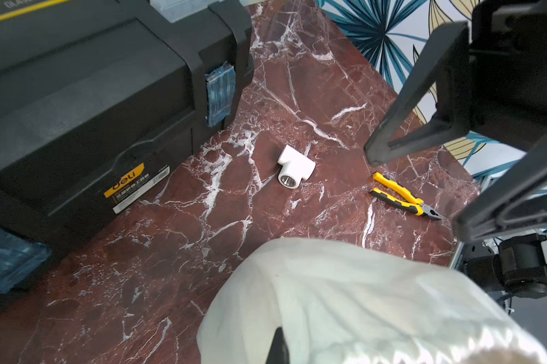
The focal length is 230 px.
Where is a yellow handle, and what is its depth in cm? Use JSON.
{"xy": [377, 176], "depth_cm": 48.7}
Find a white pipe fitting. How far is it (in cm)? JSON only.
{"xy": [297, 169], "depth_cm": 39.4}
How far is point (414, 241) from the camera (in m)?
0.476
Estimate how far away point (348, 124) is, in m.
0.528
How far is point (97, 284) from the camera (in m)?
0.278
